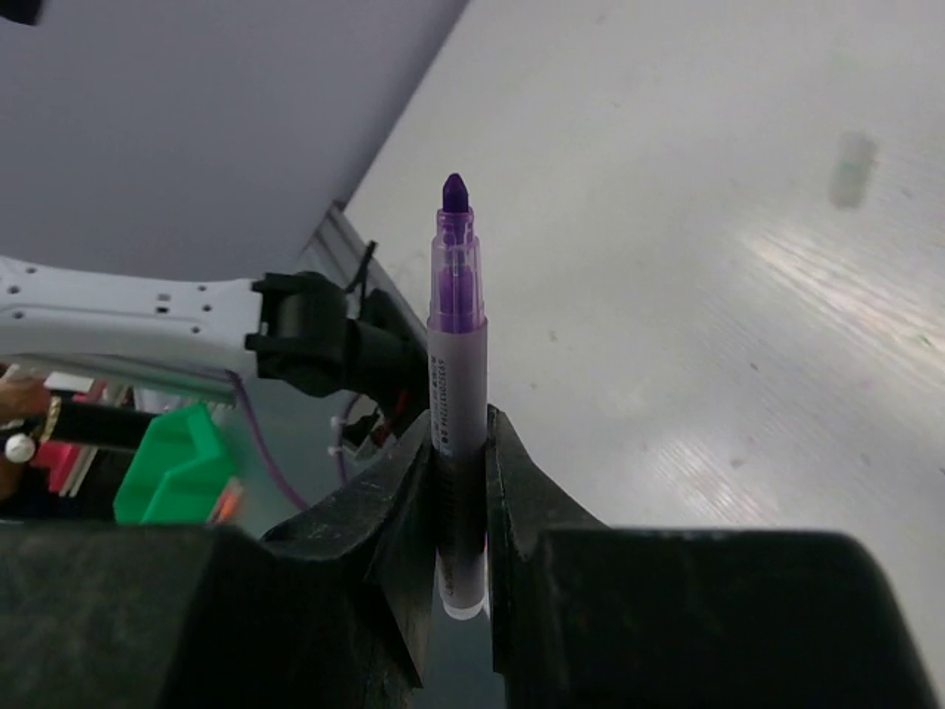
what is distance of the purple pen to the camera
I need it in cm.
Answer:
10.0 centimeters
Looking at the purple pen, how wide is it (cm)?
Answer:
1.1 centimeters
